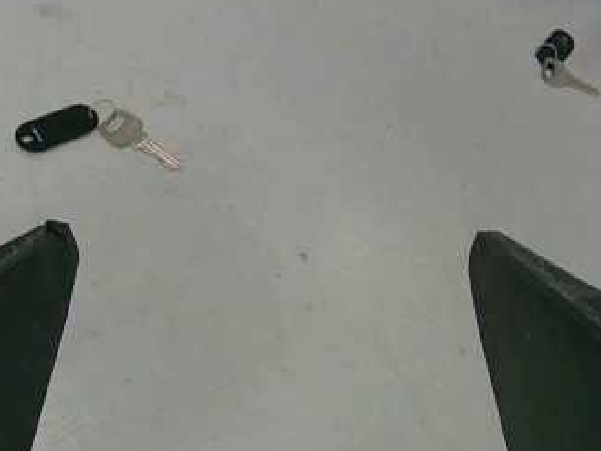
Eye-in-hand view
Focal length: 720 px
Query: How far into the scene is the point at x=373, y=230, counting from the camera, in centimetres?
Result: 45.2 centimetres
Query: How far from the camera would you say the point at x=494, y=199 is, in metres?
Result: 0.491 metres
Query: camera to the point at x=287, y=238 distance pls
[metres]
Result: 0.431 metres
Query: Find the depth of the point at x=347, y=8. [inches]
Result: 20.6 inches
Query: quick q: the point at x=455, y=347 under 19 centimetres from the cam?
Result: no
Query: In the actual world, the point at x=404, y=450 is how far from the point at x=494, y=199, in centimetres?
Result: 18.2 centimetres
